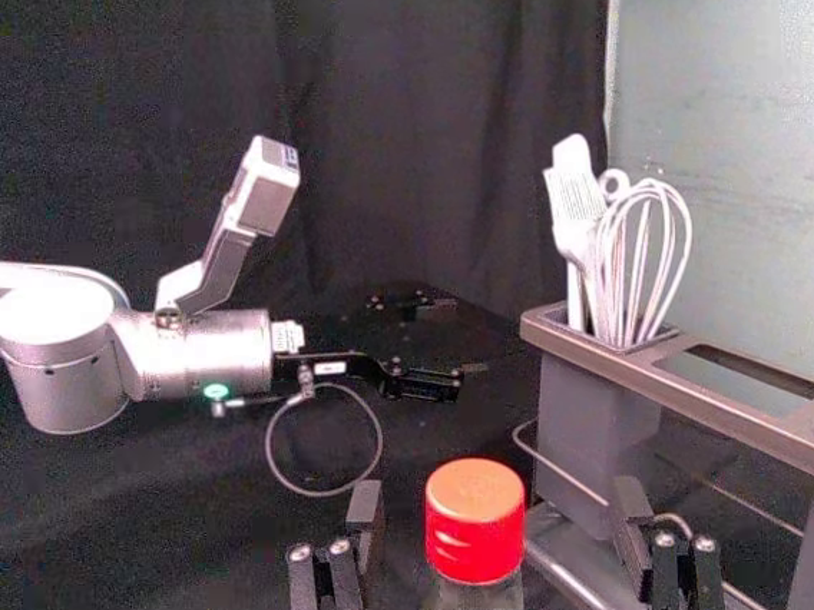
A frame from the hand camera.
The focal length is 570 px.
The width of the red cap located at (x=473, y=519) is 2.9 cm.
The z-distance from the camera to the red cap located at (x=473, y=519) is 15.1 cm.
